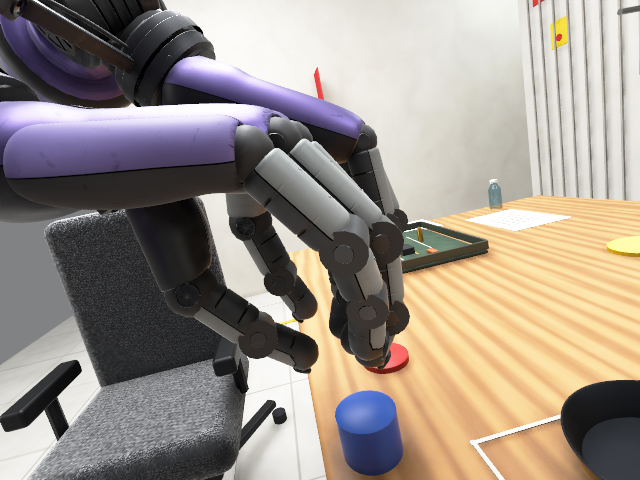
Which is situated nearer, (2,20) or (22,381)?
(2,20)

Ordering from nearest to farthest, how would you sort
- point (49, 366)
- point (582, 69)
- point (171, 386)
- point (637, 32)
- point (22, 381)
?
point (171, 386) < point (637, 32) < point (582, 69) < point (22, 381) < point (49, 366)

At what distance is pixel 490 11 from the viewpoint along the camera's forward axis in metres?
3.101

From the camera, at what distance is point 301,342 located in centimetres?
26.7

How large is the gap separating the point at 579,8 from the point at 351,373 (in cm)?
250.9

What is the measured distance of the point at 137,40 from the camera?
0.886 feet

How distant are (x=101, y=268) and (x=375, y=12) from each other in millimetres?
3021

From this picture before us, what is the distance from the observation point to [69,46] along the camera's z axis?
28.8cm

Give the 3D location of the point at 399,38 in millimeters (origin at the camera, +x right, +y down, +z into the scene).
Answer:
(702, -1779, 3034)

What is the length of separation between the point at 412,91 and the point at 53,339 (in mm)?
4042

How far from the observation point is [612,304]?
509mm

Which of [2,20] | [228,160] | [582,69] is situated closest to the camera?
[228,160]

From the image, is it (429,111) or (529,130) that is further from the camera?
(429,111)

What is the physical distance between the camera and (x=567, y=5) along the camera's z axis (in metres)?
1.976

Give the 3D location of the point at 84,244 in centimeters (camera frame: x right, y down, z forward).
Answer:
(-73.7, 1.4, 107.5)

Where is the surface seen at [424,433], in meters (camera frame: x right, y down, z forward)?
(0.106, 0.197, 0.350)

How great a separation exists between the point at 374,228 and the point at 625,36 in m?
2.381

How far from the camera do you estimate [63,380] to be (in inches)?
39.32

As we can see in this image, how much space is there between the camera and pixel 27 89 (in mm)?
206

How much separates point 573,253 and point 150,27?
834 millimetres

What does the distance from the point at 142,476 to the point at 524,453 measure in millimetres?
834

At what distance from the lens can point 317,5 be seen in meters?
2.897

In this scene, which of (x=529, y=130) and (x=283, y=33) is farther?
(x=283, y=33)
